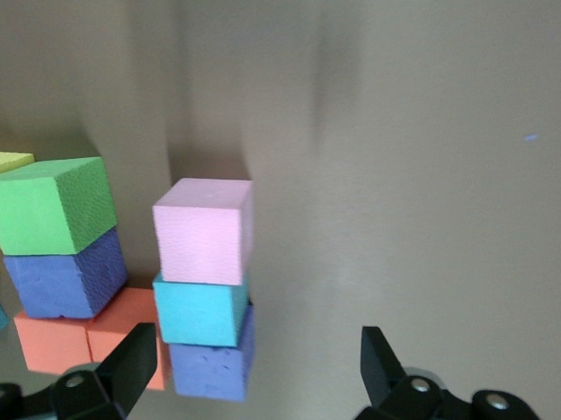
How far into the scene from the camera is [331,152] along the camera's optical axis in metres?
0.274

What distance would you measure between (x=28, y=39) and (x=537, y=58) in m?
0.366

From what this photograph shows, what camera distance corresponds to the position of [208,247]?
236mm

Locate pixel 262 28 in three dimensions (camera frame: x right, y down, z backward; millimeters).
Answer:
(-12, -128, -244)

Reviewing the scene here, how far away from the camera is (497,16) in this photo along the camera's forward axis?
0.231m

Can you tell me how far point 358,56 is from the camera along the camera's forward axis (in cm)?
24.7

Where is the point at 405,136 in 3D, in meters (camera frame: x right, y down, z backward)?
(0.095, -0.056, -0.265)

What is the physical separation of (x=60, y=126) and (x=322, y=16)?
0.729 ft

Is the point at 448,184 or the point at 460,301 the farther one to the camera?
the point at 460,301

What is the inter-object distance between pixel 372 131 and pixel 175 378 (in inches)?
9.99

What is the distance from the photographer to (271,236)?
1.002 ft

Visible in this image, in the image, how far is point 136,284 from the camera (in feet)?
1.104

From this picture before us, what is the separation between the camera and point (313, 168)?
28.0 centimetres

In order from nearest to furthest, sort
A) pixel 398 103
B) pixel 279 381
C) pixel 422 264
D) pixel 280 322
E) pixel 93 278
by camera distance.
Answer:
pixel 398 103 < pixel 93 278 < pixel 422 264 < pixel 280 322 < pixel 279 381

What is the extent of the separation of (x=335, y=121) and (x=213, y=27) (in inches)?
4.36

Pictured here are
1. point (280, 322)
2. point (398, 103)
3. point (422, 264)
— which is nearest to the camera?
point (398, 103)

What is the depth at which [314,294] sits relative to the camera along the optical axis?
12.78 inches

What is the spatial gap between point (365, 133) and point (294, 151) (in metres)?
0.056

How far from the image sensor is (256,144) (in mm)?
276

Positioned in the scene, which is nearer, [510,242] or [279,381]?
[510,242]

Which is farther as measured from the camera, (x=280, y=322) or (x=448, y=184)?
(x=280, y=322)

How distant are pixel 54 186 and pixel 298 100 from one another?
183 millimetres

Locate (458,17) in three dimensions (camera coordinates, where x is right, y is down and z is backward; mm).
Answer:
(120, -130, -233)
